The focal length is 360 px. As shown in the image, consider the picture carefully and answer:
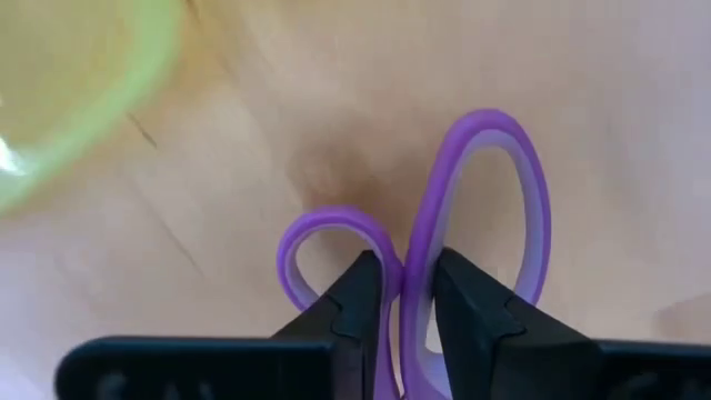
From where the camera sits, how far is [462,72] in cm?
11.0

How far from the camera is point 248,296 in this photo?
13.5 centimetres

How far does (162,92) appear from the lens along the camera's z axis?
0.113 meters

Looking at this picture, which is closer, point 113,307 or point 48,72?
point 48,72

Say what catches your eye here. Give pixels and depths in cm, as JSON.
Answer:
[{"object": "purple-handled scissors", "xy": [490, 211], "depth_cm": 12.3}]

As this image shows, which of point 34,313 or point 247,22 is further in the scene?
point 34,313

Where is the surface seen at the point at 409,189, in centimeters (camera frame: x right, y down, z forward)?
(1.7, -0.5, 12.1)

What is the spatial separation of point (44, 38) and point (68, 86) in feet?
0.047

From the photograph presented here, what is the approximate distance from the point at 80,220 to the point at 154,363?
0.397 feet

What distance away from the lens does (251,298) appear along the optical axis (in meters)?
0.135

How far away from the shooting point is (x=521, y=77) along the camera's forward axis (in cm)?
11.0

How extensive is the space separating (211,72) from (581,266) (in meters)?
0.142

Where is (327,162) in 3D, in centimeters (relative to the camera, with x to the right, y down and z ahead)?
(-1.0, -1.4, 11.9)

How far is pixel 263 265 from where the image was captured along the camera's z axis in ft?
0.430

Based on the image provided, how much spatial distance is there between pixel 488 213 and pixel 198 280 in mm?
108

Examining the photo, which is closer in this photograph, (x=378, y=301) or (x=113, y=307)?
(x=378, y=301)

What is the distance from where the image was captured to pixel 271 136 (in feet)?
0.384

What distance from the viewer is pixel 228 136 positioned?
117mm
